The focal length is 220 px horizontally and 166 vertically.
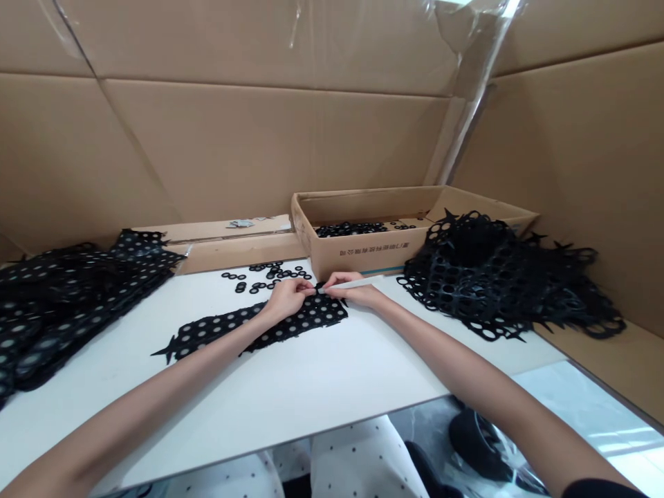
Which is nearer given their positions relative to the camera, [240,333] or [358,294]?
[240,333]

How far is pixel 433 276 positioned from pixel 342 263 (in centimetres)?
18.0

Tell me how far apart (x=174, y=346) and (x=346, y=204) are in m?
0.549

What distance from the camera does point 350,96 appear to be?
514 mm

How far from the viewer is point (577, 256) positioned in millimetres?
426

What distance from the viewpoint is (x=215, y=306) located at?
405mm

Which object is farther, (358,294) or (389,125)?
(389,125)

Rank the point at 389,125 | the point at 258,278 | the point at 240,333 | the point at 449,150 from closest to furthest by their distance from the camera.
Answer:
the point at 240,333
the point at 258,278
the point at 389,125
the point at 449,150

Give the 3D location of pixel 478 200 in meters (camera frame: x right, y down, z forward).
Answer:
(0.397, -0.174, 0.591)

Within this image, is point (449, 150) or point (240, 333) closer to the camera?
point (240, 333)

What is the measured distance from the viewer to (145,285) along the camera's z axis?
0.430 m

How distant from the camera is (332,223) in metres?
0.674

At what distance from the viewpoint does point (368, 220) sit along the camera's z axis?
0.696m

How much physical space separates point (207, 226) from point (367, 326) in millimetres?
655

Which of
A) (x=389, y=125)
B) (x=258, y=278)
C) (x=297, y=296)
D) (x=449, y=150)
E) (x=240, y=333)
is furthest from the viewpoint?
(x=449, y=150)

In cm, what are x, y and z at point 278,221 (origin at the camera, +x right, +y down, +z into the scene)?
(-19.1, -13.1, 77.4)

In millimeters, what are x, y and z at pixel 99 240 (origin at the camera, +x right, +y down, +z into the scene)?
(-576, -27, 531)

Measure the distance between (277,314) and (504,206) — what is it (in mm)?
617

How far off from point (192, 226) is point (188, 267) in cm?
29.1

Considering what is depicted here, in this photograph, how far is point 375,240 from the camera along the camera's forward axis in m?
0.396

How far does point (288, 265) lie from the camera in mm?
534

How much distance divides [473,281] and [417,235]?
14.6cm

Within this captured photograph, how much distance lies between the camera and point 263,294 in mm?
443
